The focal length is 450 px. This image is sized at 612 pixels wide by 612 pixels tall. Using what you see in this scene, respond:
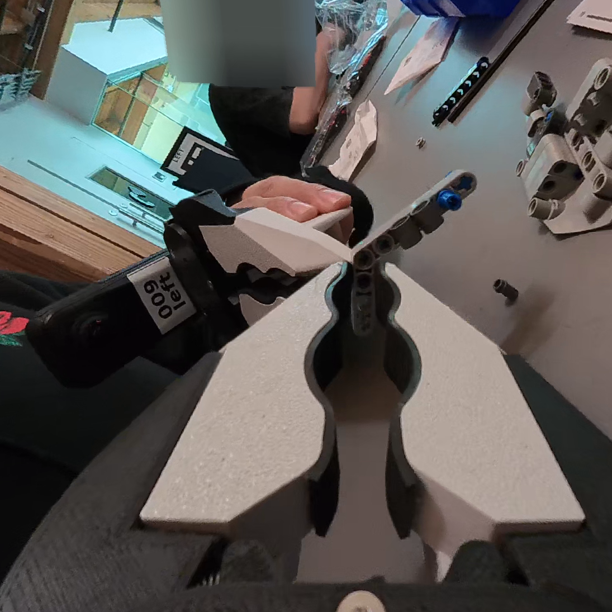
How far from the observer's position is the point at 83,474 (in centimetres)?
7.4

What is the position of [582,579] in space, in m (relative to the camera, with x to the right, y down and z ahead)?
(0.035, 0.035, 0.053)

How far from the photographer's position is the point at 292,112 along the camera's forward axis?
45.39 inches

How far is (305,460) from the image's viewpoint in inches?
2.84

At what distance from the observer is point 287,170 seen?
1.265 metres

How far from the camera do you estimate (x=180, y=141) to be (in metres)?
2.093

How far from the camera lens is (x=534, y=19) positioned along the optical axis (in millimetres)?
275

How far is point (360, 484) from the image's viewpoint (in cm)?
21.0

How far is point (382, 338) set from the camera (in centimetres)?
25.8

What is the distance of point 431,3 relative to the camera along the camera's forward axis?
36.8 centimetres

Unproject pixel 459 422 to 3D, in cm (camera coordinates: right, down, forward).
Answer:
(2.7, 2.0, 7.6)
